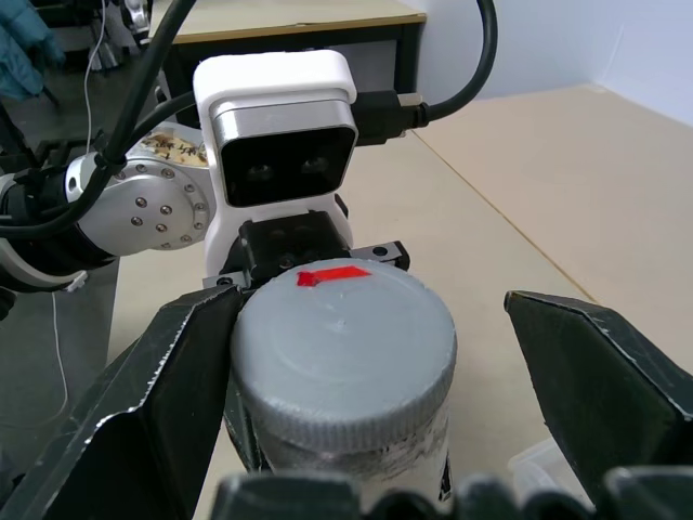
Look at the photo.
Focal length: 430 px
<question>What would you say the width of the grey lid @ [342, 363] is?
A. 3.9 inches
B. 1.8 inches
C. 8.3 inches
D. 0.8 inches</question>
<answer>B</answer>
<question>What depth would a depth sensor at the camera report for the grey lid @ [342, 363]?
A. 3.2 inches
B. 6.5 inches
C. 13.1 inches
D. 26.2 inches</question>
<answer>A</answer>
